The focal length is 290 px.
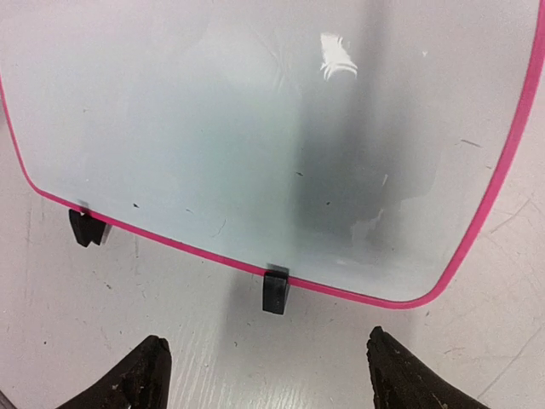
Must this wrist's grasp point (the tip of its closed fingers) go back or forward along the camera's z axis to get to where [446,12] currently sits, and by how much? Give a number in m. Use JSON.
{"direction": "back", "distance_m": 0.023}

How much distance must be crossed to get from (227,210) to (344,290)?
0.077m

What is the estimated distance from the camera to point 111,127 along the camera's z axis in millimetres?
147

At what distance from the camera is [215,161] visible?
13.6cm

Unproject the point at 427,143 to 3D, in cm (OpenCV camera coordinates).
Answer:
(6.1, -2.3, 9.8)

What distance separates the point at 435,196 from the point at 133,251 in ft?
0.690

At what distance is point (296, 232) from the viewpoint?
14.2 cm

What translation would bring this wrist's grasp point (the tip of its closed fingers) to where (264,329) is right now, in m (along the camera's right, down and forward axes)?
(-0.003, 0.030, 0.087)

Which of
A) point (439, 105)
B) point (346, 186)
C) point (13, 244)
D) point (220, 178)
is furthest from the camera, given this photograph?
point (13, 244)

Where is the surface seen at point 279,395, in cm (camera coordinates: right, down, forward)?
(0.9, 12.4, 16.4)

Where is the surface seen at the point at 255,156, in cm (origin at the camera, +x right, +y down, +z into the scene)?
(-0.5, -2.1, 12.8)

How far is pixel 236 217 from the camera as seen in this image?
0.493 ft

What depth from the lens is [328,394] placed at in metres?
0.159

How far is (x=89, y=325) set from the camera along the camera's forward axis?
0.655ft

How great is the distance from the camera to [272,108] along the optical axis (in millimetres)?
113

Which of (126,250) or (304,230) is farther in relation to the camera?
(126,250)

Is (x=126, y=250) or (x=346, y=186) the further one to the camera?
(x=126, y=250)

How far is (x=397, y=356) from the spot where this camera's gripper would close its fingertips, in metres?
0.042

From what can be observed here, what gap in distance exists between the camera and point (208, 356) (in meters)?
0.180

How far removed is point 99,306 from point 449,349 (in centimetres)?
26.5

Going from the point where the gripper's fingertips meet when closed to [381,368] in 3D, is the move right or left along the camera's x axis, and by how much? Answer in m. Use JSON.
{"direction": "right", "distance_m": 0.034}

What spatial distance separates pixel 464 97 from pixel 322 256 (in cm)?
9.9

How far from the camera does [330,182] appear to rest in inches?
4.80

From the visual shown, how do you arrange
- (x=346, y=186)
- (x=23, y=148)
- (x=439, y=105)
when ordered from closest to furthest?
(x=439, y=105) < (x=346, y=186) < (x=23, y=148)

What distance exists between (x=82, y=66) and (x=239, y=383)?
219mm

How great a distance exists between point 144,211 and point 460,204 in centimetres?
17.3

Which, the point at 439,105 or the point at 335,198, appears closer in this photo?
the point at 439,105
